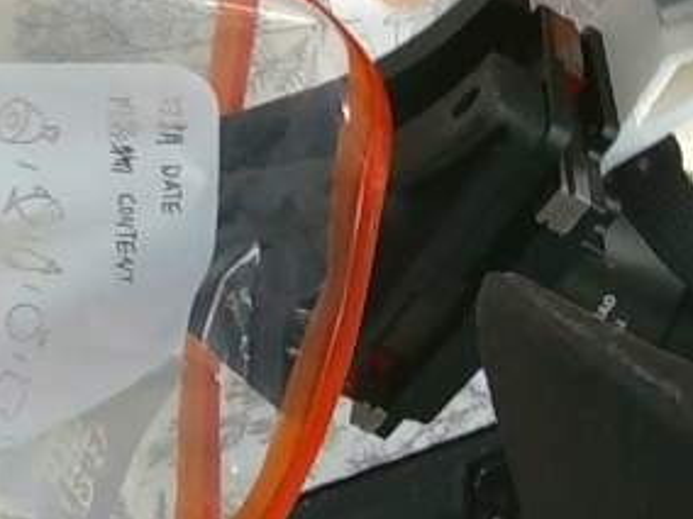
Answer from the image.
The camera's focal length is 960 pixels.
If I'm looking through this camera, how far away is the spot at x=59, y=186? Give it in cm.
18.2 centimeters
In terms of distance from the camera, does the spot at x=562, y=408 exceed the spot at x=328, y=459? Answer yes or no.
no
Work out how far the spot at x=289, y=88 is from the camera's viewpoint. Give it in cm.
20.6 centimeters
